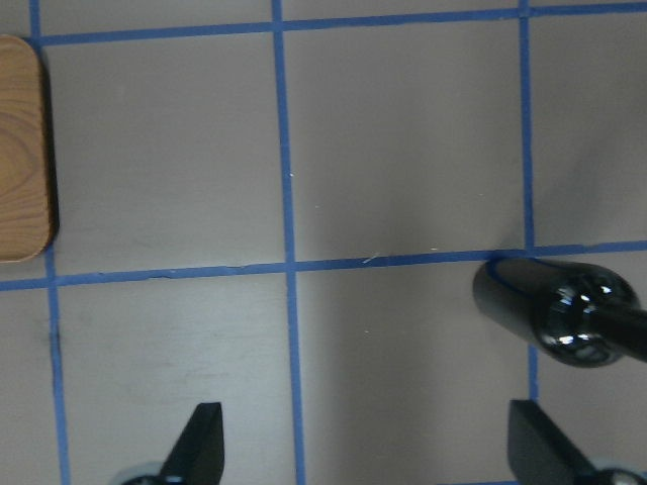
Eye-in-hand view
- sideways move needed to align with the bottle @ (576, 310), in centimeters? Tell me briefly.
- 15.1 cm to the right, approximately.
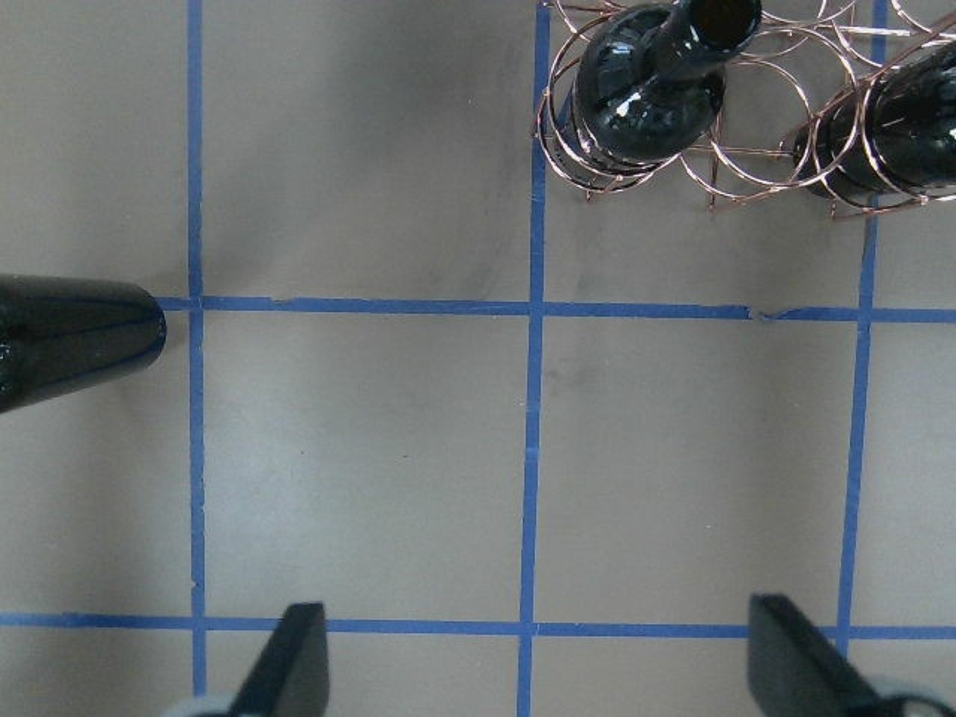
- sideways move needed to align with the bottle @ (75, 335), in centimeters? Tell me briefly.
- 23.1 cm to the left, approximately.
